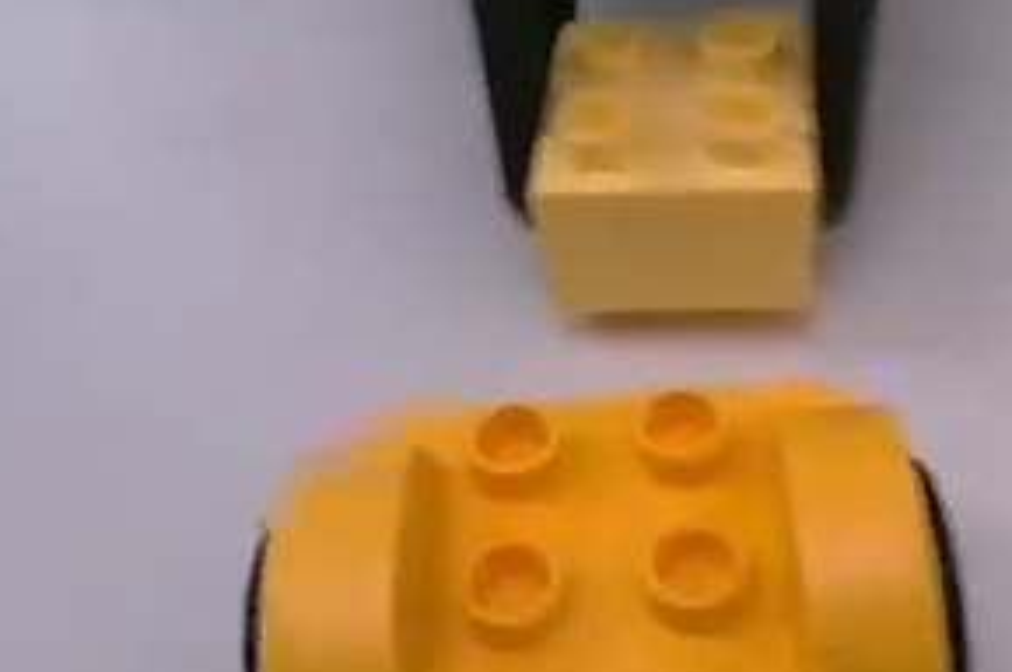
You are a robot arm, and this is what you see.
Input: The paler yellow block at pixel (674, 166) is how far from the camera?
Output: about 16 cm
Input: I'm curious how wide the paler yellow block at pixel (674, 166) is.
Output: about 3 cm
